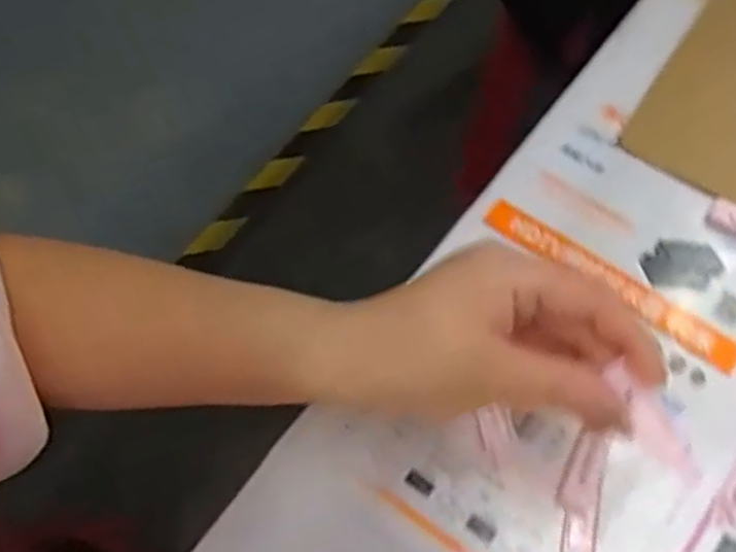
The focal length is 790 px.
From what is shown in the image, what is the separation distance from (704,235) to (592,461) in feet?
0.489

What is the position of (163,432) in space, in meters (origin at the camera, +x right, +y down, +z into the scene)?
(-0.265, 0.206, 1.053)

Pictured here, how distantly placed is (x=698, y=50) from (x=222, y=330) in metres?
0.340

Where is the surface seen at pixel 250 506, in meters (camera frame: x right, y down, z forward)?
(-0.057, 0.114, 0.391)

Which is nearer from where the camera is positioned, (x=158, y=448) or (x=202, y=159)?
(x=158, y=448)

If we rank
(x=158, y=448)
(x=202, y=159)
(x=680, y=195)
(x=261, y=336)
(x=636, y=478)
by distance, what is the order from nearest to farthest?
(x=261, y=336) → (x=636, y=478) → (x=680, y=195) → (x=158, y=448) → (x=202, y=159)

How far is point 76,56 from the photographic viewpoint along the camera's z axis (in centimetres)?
161.6

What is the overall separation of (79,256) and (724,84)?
1.228 feet

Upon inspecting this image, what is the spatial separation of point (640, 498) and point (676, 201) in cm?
17.3

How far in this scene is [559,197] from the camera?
1.467 feet

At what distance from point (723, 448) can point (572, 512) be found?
0.083 metres

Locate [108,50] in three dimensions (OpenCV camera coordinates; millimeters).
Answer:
(-502, -437, 1616)

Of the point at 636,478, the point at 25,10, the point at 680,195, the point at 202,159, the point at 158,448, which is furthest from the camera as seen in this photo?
the point at 202,159

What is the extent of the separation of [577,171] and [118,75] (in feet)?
4.530

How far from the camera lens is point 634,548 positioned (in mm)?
360

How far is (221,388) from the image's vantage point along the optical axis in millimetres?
356

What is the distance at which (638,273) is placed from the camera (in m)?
0.422

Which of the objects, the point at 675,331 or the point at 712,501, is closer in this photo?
the point at 712,501

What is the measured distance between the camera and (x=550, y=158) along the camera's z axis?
455mm

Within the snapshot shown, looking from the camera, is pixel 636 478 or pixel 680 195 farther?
pixel 680 195

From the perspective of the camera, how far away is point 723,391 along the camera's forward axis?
388mm

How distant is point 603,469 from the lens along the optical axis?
1.222 ft

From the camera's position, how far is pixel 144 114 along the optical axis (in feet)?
5.571
